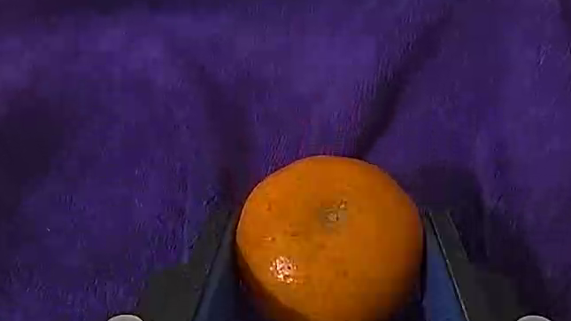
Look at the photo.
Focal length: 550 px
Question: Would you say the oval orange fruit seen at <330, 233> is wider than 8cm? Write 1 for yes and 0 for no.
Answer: 0

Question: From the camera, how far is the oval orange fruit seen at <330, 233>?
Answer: 4.0in

